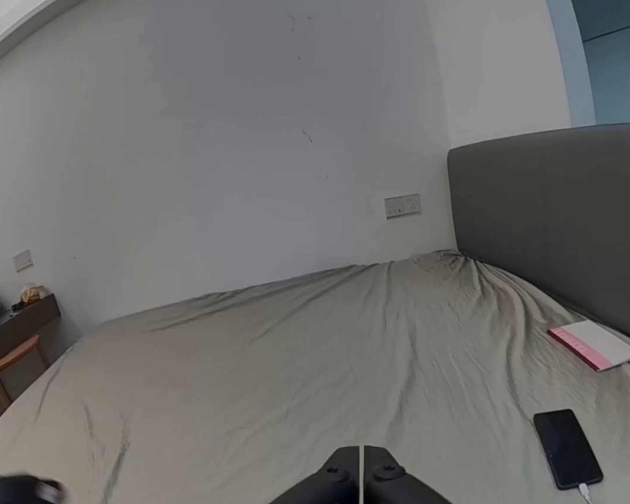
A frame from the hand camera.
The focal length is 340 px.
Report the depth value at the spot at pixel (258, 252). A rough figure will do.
160 cm, roughly.
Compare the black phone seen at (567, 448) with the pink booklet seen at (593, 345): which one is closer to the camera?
The black phone is the nearer one.
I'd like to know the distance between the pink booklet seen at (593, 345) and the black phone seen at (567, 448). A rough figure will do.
They're about 34 cm apart.
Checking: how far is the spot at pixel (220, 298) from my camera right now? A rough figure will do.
About 152 cm.
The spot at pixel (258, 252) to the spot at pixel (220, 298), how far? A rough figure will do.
It comes to 28 cm.
